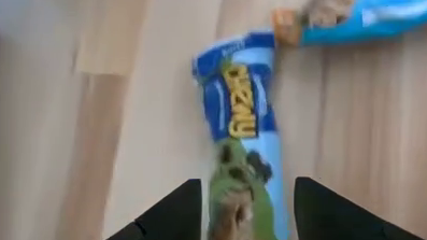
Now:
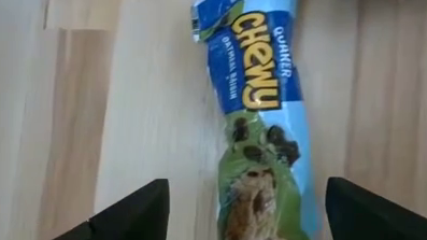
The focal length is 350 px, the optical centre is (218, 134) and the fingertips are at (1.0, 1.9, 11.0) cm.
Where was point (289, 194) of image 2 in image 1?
[264, 206]
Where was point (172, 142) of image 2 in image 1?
[173, 166]
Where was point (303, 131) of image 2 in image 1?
[276, 156]
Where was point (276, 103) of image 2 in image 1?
[254, 133]
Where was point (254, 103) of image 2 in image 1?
[237, 133]
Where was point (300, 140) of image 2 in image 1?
[273, 162]
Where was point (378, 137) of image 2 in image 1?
[339, 164]
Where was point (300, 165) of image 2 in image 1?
[273, 183]
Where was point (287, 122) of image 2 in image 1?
[263, 148]
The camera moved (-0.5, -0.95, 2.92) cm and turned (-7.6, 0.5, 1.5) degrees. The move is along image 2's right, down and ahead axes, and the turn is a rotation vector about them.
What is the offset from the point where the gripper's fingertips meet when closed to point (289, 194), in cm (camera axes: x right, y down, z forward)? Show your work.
Same point in image 1: (264, 206)
Lens distortion: small
With the camera's turn undone = (264, 206) rotated by (7.6, -0.5, -1.5) degrees = (261, 157)
Parallax in y = 157 - 194 = -37 px
Pixels from centre = 157 - 134 = 23 px
Depth = (focal length · move down - pixels from centre · move ahead) / parallax = (350 · (-0.95) - 23 · 2.92) / (-37) = (-332.5 - 67.16) / (-37) = -399.66 / (-37) = 10.8 cm
Right of the camera = (x - centre x) · depth / focal length = (289 - 218) · 10.8 / 350 = 2.2 cm
Down from the camera = (y - centre y) · depth / focal length = (194 - 134) · 10.8 / 350 = 1.9 cm
From the fingertips = (right, down, depth) - fingertips = (2.2, 1.9, 10.8) - (1.0, 1.9, 11.0) = (1.2, 0.0, -0.2) cm
Would the fingertips close on that exact spot? yes
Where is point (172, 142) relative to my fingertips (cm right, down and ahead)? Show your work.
Same point in image 1: (173, 166)
Lens distortion: small
With the camera's turn undone = (173, 166) rotated by (7.6, -0.5, -1.5) degrees = (170, 121)
Parallax in y = 121 - 142 = -21 px
Pixels from centre = 121 - 134 = -13 px
Depth = (focal length · move down - pixels from centre · move ahead) / parallax = (350 · (-0.95) - (-13) · 2.92) / (-21) = (-332.5 - (-37.96)) / (-21) = -294.54 / (-21) = 14.0 cm
Right of the camera = (x - centre x) · depth / focal length = (172 - 218) · 14.0 / 350 = -1.8 cm
Down from the camera = (y - centre y) · depth / focal length = (142 - 134) · 14.0 / 350 = 0.3 cm
From the fingertips = (right, down, depth) - fingertips = (-1.8, 0.3, 14.0) - (1.0, 1.9, 11.0) = (-2.8, -1.6, 3.0) cm
Would the fingertips close on that exact spot? no
